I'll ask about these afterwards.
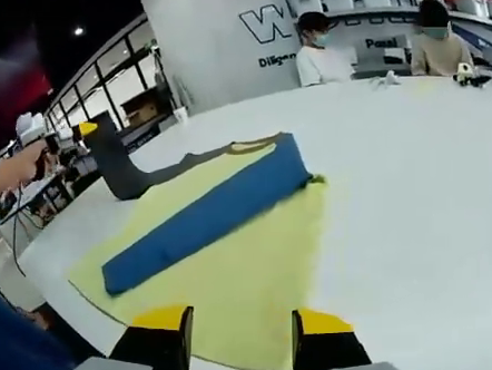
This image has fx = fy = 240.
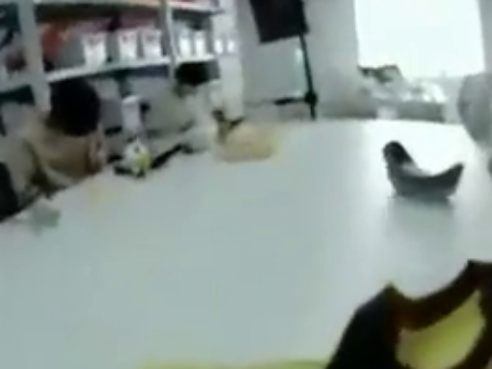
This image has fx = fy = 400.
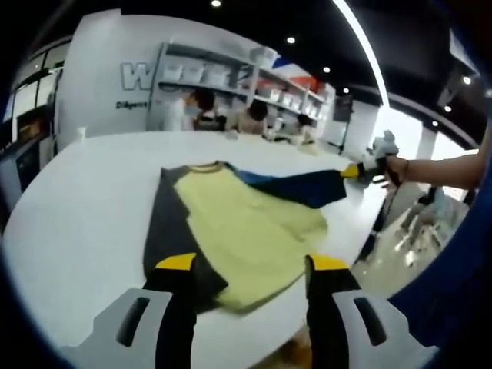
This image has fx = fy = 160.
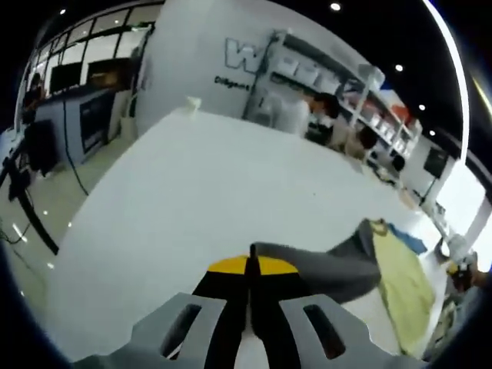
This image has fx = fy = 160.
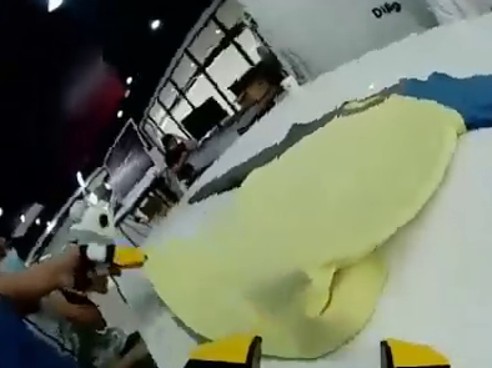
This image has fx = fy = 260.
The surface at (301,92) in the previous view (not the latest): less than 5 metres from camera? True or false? True.
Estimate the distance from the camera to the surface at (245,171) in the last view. ~0.57 metres.
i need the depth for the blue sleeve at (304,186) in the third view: ~0.41 metres.
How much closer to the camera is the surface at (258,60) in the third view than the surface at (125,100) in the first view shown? 1.74 metres.
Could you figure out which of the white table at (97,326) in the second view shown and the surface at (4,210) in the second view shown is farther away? The surface at (4,210) in the second view shown.
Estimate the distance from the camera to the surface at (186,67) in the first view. ~2.74 metres.
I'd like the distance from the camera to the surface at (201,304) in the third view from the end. ~0.15 metres.
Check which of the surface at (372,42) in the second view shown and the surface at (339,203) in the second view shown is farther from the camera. The surface at (372,42) in the second view shown.
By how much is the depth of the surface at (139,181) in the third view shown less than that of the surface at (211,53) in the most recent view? 3.84 metres.
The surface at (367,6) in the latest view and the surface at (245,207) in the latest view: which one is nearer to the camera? The surface at (245,207) in the latest view.
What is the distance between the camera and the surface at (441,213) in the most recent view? ~0.14 metres.
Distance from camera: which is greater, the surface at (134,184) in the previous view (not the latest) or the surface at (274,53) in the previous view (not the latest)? The surface at (274,53) in the previous view (not the latest).
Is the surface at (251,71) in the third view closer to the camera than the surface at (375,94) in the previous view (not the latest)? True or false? False.
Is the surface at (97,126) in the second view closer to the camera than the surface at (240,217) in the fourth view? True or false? False.
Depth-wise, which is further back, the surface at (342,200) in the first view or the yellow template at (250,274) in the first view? The surface at (342,200) in the first view.
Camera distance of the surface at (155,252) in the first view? ~0.28 metres.
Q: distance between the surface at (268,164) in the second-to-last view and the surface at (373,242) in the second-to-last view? ~0.37 metres.
